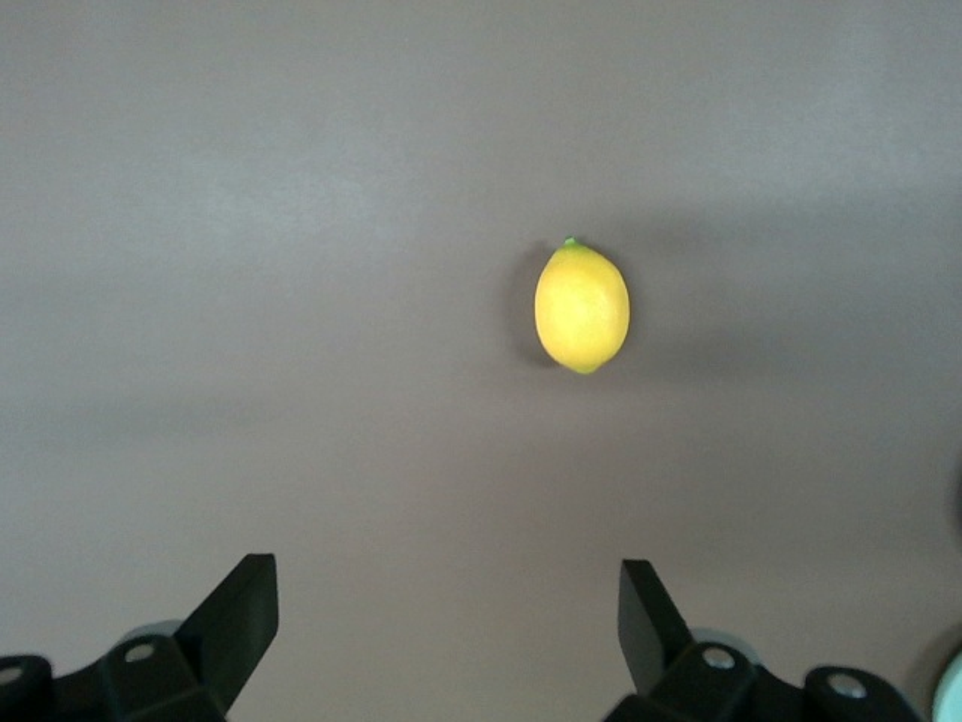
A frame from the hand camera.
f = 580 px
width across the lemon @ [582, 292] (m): 0.070
